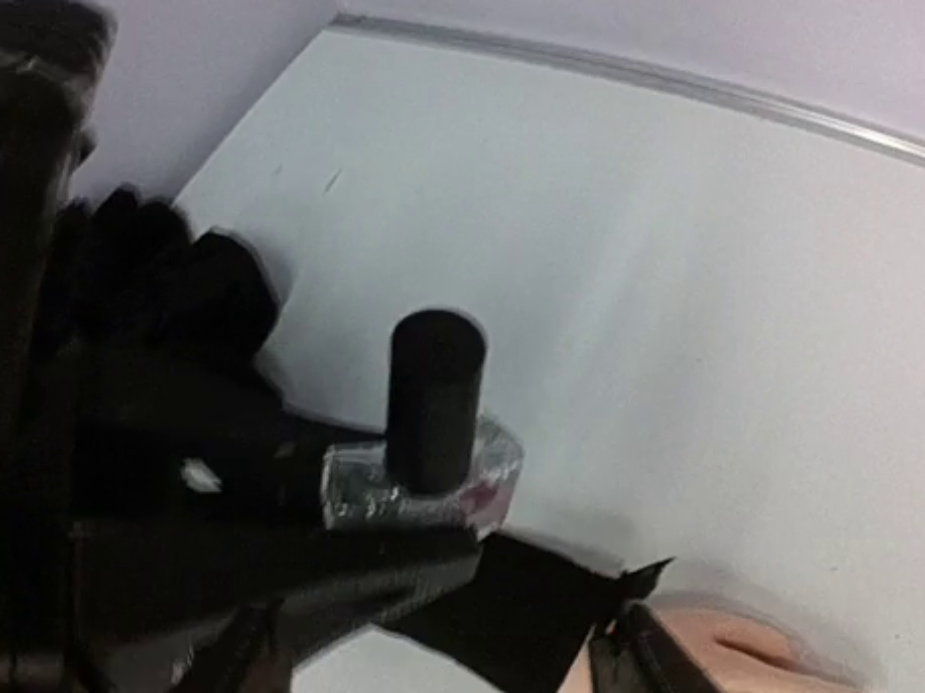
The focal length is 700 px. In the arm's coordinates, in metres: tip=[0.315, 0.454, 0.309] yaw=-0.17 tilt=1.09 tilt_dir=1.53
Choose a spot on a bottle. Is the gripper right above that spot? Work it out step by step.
Bottle: at (420, 482)
Going straight down, the gripper lands at: (574, 677)
Error right in the picture ~ -0.009 m
Error up in the picture ~ 0.028 m
Picture right, in the arm's axes = (cos(yaw), sin(yaw)) = (cos(-0.17), sin(-0.17)) = (0.986, -0.169)
Picture up, in the arm's axes = (-sin(yaw), cos(yaw)) = (0.169, 0.986)
Move = error right * picture right + error up * picture up = -0.009 * (0.986, -0.169) + 0.028 * (0.169, 0.986) = (-0.004, 0.029) m
New position = tip + move = (0.315, 0.454) + (-0.004, 0.029) = (0.311, 0.483) m
Length of the move = sqrt((-0.004)**2 + 0.029**2) = 0.029 m
Lined up (within 0.02 m)? 0.029 >= 0.02, so no
